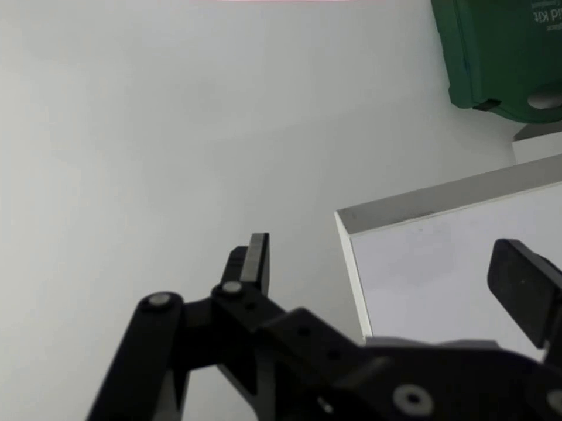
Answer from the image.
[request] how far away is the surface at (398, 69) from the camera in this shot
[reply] 810mm.
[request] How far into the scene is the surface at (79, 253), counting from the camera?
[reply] 747mm.
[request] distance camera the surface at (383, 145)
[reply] 809mm.
